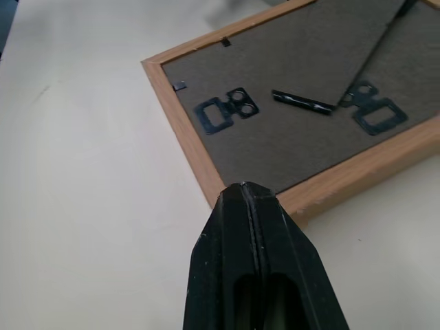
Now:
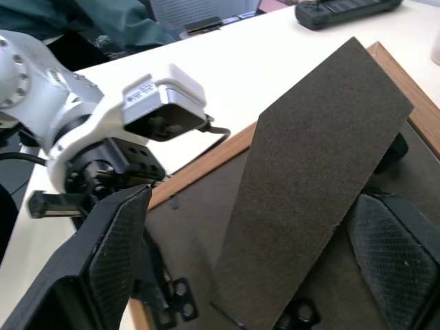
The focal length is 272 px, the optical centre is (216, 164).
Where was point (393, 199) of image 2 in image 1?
on the gripper
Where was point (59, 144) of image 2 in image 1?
out of view
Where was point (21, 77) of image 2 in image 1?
out of view
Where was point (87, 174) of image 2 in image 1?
out of view
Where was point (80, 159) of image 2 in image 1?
out of view
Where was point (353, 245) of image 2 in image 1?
on the gripper
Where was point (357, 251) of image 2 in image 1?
on the gripper
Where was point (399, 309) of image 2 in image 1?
on the gripper
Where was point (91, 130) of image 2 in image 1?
out of view
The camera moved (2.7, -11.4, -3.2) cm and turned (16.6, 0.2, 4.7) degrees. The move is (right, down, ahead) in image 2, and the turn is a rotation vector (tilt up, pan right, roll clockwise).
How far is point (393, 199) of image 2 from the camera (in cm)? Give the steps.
Match in image 1: it moves with the camera, so can't triangulate
Estimated depth ≈ 7.8 cm
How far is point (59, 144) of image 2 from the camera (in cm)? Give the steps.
Match in image 1: out of view, so can't triangulate
Estimated depth ≈ 16.5 cm
